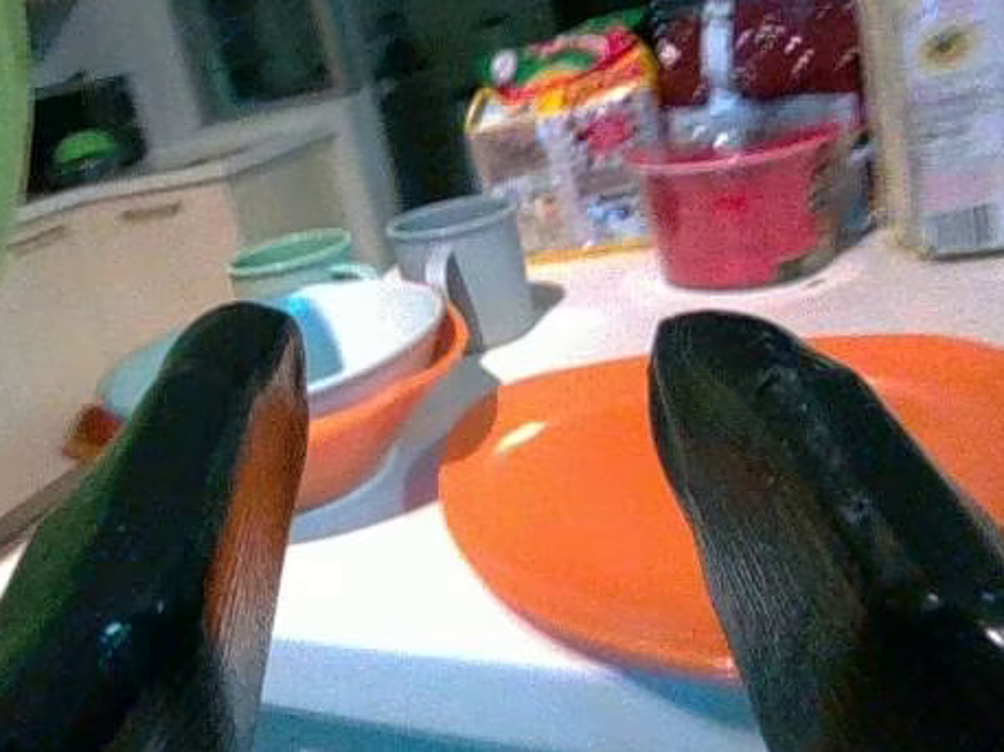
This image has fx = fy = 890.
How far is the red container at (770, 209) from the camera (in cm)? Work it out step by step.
Real span ≈ 10.6 cm
Opposite edges: (653, 225), (838, 201)
Apparent span = sqrt((838 - 653)^2 + (225 - 201)^2) = 187 px
Distance = focal length * real span / apparent span = 890 * 10.6 / 187 = 50.4 cm
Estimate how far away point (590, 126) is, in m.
0.634
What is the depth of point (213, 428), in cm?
7.2
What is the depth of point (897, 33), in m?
0.472
